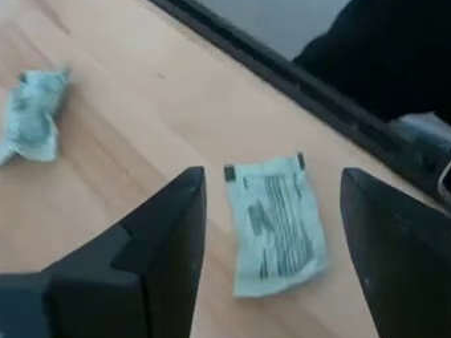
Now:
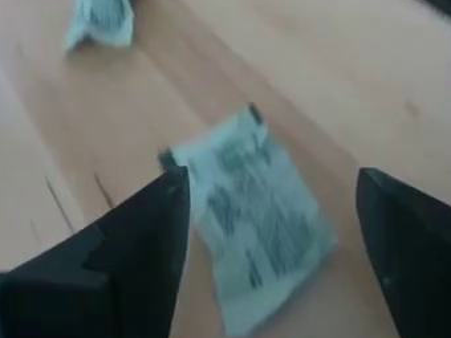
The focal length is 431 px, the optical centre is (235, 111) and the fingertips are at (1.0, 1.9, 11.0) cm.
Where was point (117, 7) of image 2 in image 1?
[42, 124]
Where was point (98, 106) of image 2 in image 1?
[26, 217]
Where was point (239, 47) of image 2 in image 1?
[149, 154]
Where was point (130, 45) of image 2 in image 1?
[54, 159]
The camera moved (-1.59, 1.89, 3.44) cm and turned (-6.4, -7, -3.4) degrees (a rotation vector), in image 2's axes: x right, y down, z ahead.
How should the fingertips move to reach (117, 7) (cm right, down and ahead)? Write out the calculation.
In image 1: (42, 124)
Lens distortion: small
Without the rotation = (42, 124) rotated by (6.4, 7, 3.4) degrees = (103, 67)
Disparity in y = 67 - 7 = 60 px
Pixels from centre = 67 - 111 = -44 px
Depth = (focal length * move down - pixels from centre * move ahead) / disparity = (431 * 1.89 - (-44) * 3.44) / 60 = (814.59 - (-151.36)) / 60 = 965.95 / 60 = 16.1 cm
Right of the camera = (x - centre x) * depth / focal length = (117 - 235) * 16.1 / 431 = -4.4 cm
Down from the camera = (y - centre y) * depth / focal length = (7 - 111) * 16.1 / 431 = -3.9 cm
From the fingertips = (right, down, depth) - fingertips = (-4.4, -3.9, 16.1) - (1.0, 1.9, 11.0) = (-5.4, -5.8, 5.1) cm
If I closed now, would that point be between the fingertips? no
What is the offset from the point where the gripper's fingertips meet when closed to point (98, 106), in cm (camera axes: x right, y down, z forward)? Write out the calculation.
In image 1: (26, 217)
Lens distortion: small
Without the rotation = (26, 217) rotated by (6.4, 7, 3.4) degrees = (87, 153)
Disparity in y = 153 - 106 = 47 px
Pixels from centre = 153 - 111 = 42 px
Depth = (focal length * move down - pixels from centre * move ahead) / disparity = (431 * 1.89 - 42 * 3.44) / 47 = (814.59 - 144.48) / 47 = 670.11 / 47 = 14.3 cm
Right of the camera = (x - centre x) * depth / focal length = (98 - 235) * 14.3 / 431 = -4.5 cm
Down from the camera = (y - centre y) * depth / focal length = (106 - 111) * 14.3 / 431 = -0.2 cm
From the fingertips = (right, down, depth) - fingertips = (-4.5, -0.2, 14.3) - (1.0, 1.9, 11.0) = (-5.5, -2.1, 3.3) cm
If I closed now, would that point be between the fingertips? no
